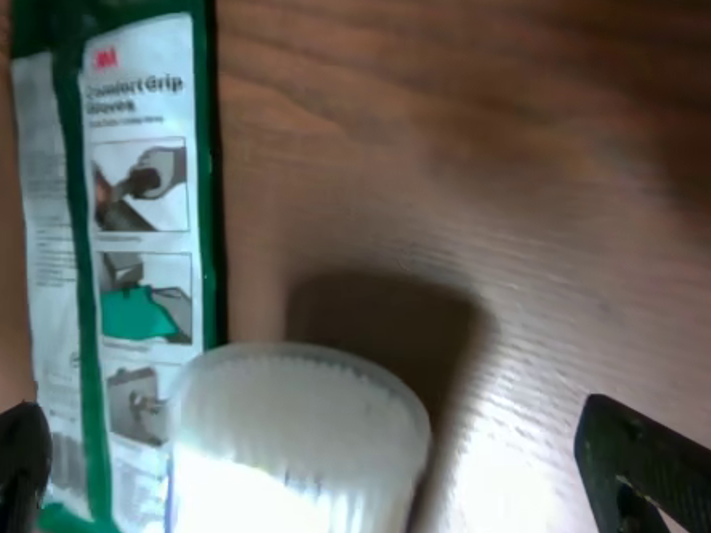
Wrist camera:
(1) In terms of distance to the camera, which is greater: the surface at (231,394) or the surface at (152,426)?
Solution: the surface at (152,426)
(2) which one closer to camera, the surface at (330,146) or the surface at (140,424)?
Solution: the surface at (330,146)
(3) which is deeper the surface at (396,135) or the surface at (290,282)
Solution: the surface at (290,282)
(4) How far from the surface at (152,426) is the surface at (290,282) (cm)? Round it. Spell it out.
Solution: nine centimetres
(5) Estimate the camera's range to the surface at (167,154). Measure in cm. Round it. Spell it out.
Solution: twenty-one centimetres
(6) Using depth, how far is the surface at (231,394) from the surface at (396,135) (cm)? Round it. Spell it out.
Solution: ten centimetres
